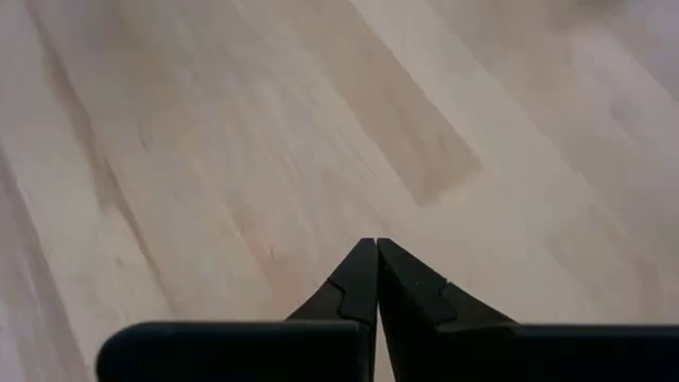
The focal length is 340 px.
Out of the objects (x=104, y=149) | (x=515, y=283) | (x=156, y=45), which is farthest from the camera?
(x=156, y=45)

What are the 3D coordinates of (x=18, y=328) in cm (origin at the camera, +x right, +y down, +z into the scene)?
(-16.0, 6.7, 16.9)

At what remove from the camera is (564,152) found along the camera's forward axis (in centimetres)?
21.0

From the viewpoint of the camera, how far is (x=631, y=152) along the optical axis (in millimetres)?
211

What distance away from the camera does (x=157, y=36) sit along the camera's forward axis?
0.759ft

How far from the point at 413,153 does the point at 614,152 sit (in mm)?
126

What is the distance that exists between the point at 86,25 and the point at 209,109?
11.3 centimetres

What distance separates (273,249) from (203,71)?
0.418ft

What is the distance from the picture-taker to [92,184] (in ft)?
0.64

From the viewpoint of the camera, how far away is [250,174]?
0.655ft

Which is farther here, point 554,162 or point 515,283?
point 554,162

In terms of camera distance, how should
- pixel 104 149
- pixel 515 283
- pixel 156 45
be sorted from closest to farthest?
pixel 515 283, pixel 104 149, pixel 156 45

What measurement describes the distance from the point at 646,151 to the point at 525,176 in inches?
3.23

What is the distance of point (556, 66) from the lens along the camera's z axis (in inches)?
9.11

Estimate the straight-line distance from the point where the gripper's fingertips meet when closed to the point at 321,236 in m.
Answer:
0.08

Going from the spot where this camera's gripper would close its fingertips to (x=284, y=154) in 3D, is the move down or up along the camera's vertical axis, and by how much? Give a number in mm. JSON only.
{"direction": "up", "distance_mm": 41}

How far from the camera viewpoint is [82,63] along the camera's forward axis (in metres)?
0.22

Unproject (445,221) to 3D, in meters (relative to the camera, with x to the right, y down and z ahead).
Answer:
(0.058, 0.016, 0.193)

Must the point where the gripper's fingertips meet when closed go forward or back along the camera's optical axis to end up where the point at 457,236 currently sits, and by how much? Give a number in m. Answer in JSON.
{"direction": "forward", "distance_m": 0.081}

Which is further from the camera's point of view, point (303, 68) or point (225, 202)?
point (303, 68)

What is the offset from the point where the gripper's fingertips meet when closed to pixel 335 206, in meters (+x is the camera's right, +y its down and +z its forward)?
(-0.013, -0.011, 0.085)

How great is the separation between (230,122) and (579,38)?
247 mm

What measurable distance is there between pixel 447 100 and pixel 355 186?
0.08m

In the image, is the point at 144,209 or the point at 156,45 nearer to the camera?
the point at 144,209

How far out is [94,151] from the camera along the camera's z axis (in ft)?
0.66

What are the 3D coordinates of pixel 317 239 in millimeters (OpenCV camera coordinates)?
(-13, 25, 188)

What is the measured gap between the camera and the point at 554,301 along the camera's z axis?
0.590ft
